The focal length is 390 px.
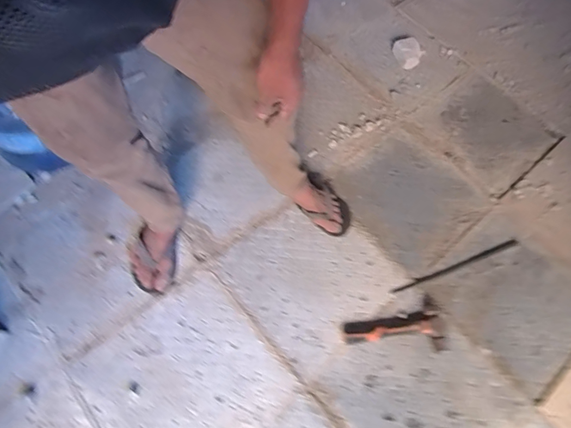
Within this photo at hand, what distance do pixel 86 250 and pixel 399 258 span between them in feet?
2.706

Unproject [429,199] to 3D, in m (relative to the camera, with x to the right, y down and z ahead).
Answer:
(0.423, -0.042, 1.152)

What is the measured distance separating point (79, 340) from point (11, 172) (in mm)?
507

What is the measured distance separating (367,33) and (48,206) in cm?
120.2

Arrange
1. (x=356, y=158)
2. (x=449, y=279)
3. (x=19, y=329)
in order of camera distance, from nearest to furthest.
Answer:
(x=19, y=329) < (x=449, y=279) < (x=356, y=158)

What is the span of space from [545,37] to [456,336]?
1.232 m

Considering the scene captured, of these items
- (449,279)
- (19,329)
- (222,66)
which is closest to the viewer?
(222,66)

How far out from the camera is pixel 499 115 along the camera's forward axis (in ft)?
4.290

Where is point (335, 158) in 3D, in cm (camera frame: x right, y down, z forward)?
(15.3, -17.0, 119.9)

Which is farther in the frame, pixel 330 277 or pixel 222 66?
pixel 330 277

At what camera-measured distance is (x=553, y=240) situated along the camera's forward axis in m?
1.106

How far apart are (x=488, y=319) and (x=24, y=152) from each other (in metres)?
1.224

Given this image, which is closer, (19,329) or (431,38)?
(19,329)

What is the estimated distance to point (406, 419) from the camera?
0.897m

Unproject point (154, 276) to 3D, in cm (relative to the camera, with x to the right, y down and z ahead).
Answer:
(-32.4, 15.5, 97.5)

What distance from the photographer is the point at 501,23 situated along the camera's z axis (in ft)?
4.930

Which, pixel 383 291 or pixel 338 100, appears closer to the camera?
pixel 383 291

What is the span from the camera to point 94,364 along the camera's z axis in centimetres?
90.0

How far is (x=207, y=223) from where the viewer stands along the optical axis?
1080 millimetres

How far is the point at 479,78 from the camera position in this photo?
1.373m

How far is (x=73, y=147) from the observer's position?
1.946 feet

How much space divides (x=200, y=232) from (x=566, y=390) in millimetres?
984

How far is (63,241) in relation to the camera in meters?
1.024
